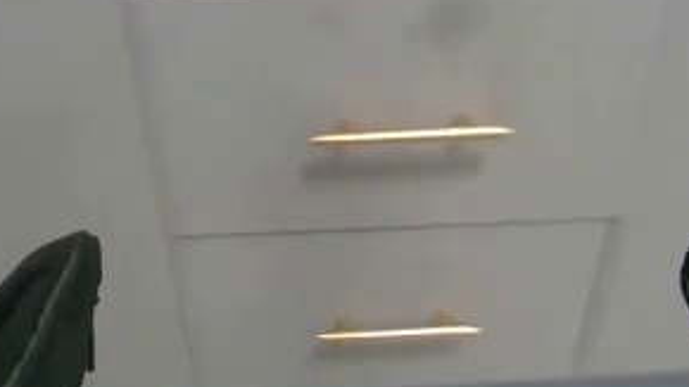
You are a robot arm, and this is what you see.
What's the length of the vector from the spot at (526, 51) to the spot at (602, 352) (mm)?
414
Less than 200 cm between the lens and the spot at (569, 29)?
yes
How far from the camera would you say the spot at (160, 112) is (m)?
0.656
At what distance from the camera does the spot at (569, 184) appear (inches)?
29.2
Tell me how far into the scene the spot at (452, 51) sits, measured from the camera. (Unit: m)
0.648
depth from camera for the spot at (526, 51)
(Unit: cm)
65.5
